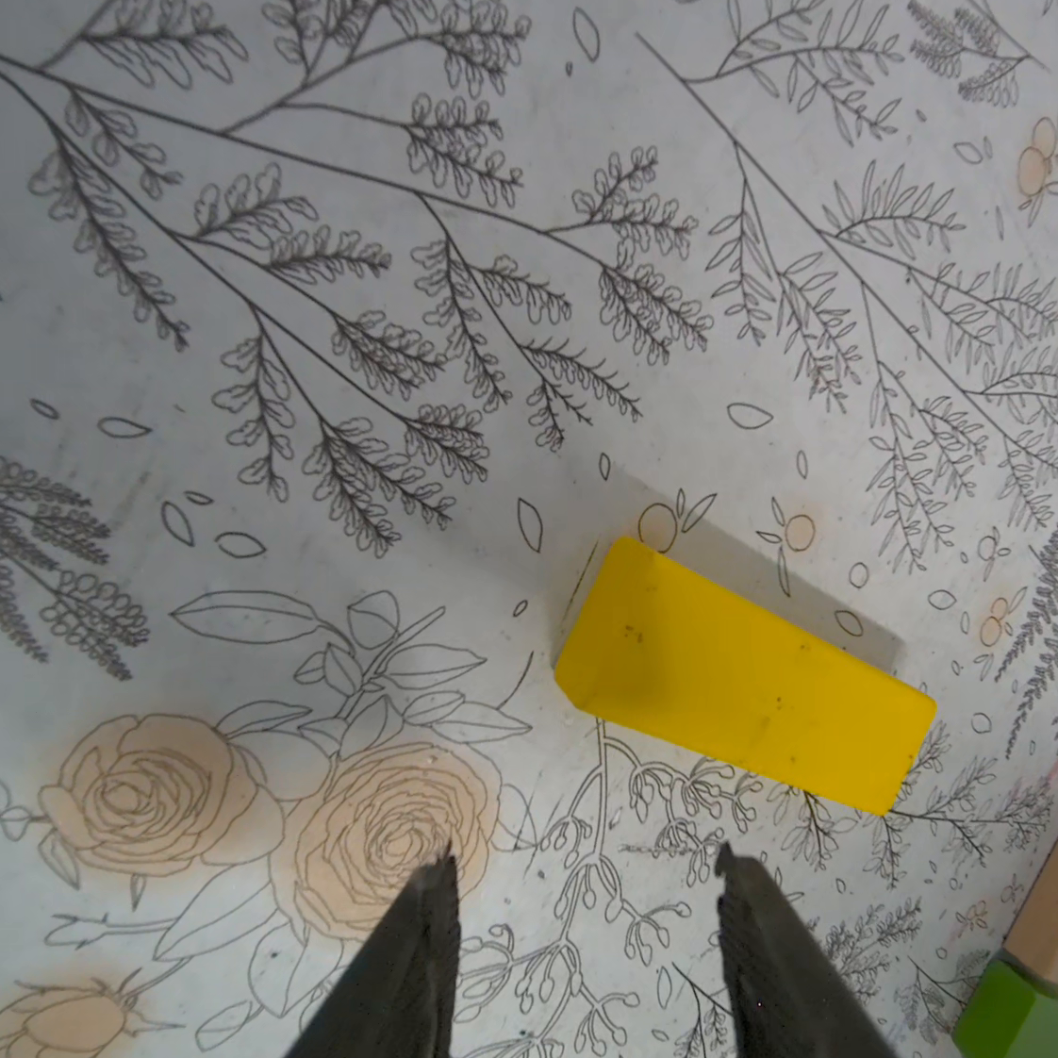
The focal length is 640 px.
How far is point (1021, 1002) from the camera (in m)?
0.201
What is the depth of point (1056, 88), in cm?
14.6
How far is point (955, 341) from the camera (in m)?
0.149
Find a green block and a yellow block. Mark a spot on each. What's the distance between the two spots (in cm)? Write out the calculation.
Green block: at (1030, 1032), depth ≈ 20.1 cm
Yellow block: at (684, 662), depth ≈ 11.7 cm
Gap across the image ≈ 17.7 cm
Depth gap = 20.1 − 11.7 = 8.4 cm
Total distance = √(gap across the image² + depth gap²) = √(17.7² + 8.4²) = 19.6 cm
